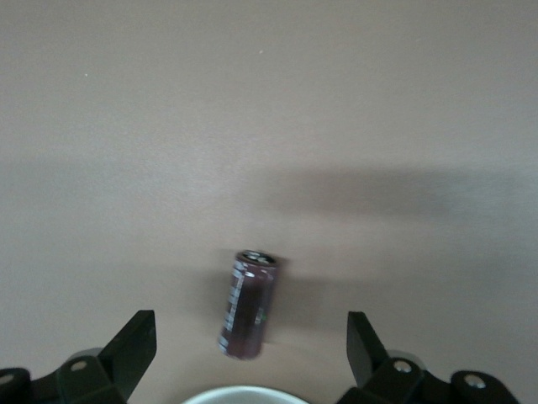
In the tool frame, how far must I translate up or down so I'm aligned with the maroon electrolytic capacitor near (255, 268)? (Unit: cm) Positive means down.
-2.1

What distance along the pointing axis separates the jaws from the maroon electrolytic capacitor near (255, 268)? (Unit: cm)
3.4

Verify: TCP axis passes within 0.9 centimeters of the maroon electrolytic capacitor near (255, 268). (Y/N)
N

